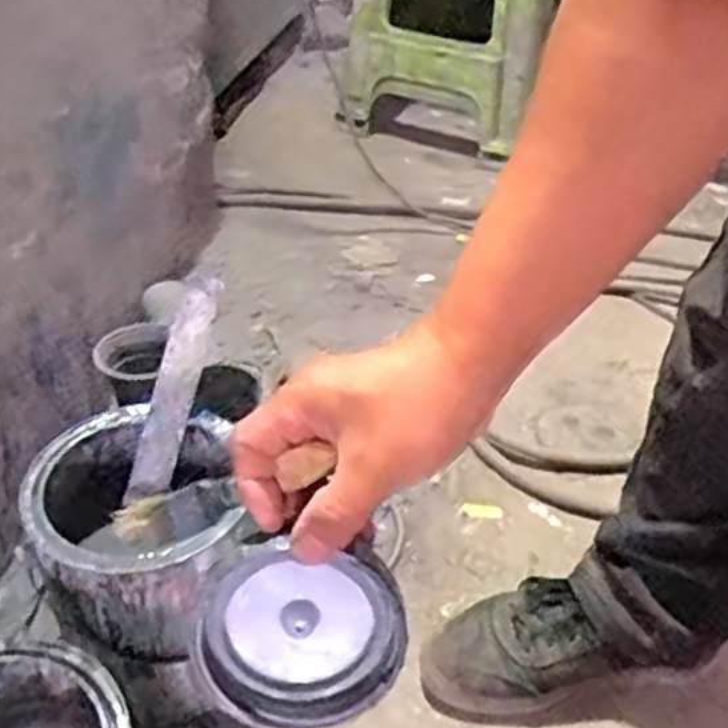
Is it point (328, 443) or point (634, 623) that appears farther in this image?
point (634, 623)

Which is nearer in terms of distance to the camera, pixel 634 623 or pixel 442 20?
pixel 634 623

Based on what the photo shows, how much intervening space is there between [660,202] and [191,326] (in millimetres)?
422

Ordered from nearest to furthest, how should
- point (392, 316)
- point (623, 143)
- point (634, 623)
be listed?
point (623, 143)
point (634, 623)
point (392, 316)

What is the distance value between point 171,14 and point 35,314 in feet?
1.538

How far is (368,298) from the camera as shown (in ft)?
4.093

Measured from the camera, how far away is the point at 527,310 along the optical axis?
371mm

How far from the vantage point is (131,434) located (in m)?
0.726

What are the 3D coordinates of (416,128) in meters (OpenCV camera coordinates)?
(0.102, -0.454, 1.666)

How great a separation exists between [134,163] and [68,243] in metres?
0.204

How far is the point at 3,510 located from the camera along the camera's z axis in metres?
0.809

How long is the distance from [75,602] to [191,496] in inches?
8.80

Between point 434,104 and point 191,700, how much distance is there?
1276 mm

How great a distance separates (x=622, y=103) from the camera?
0.347 metres

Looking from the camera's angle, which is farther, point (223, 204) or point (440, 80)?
point (440, 80)

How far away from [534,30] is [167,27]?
64.9 centimetres

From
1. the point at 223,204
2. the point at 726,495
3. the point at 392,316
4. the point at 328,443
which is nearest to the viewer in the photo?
the point at 328,443

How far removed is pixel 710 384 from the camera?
566 millimetres

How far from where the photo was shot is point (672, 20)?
335 millimetres

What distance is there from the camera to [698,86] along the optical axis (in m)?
0.344

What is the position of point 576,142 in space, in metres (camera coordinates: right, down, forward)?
(0.088, -0.092, 0.355)

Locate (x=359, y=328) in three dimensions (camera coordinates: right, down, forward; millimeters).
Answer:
(-6, -50, 1220)

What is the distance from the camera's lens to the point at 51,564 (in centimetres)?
59.4
